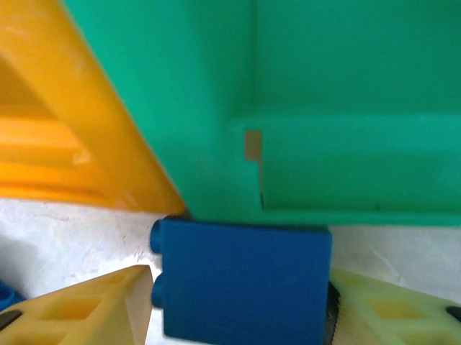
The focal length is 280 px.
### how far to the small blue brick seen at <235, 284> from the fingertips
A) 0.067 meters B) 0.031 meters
B

